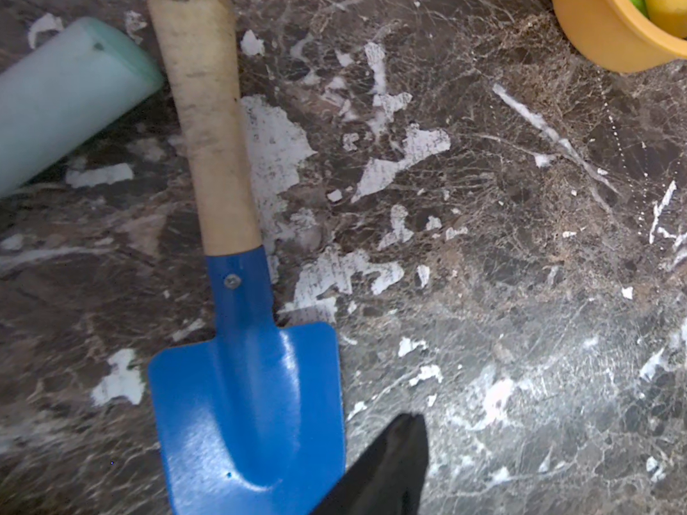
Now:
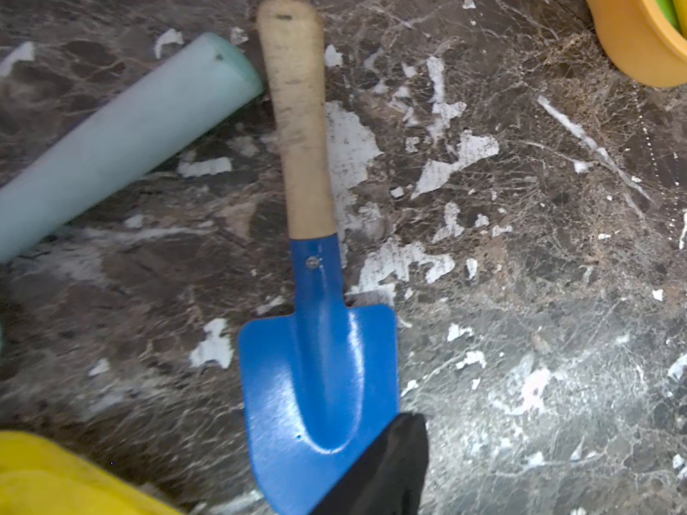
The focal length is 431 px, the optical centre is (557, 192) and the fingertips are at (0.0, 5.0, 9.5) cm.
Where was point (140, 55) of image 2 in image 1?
[9, 45]
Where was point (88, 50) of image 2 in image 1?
out of view
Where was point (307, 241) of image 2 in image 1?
[226, 257]
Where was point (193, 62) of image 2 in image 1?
[64, 53]
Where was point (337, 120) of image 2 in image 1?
[260, 117]
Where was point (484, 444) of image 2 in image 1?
[443, 464]
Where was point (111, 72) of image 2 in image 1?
out of view
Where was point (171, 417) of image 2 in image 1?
[72, 465]
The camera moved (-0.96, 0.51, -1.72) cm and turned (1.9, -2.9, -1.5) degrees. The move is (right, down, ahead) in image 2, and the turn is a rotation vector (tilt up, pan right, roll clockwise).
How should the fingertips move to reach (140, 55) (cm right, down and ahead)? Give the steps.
Match in image 1: (9, 45)
Lens distortion: small
Without the rotation = (9, 45) rotated by (-1.9, 2.9, 1.5) degrees = (71, 56)
Parallax in x = 71 - 140 = -69 px
Pixels from centre = 71 - 557 = -486 px
Depth = (focal length * move right - pixels from centre * move ahead) / parallax = (431 * (-0.96) - (-486) * (-1.72)) / (-69) = (-413.76 - 835.92) / (-69) = -1249.68 / (-69) = 18.1 cm
Right of the camera ≈ -17.5 cm
Down from the camera ≈ -5.4 cm
From the fingertips = (right, down, depth) - fingertips = (-17.5, -5.4, 18.1) - (0.0, 5.0, 9.5) = (-17.5, -10.4, 8.6) cm
Between the fingers? no
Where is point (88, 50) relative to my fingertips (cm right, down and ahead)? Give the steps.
Match in image 1: out of view, so can't triangulate
Depth by eye ≈ 17.0 cm
Right of the camera ≈ -18.6 cm
Down from the camera ≈ -5.3 cm
From the fingertips = (right, down, depth) - fingertips = (-18.6, -5.3, 17.0) - (0.0, 5.0, 9.5) = (-18.6, -10.3, 7.5) cm
Between the fingers? no
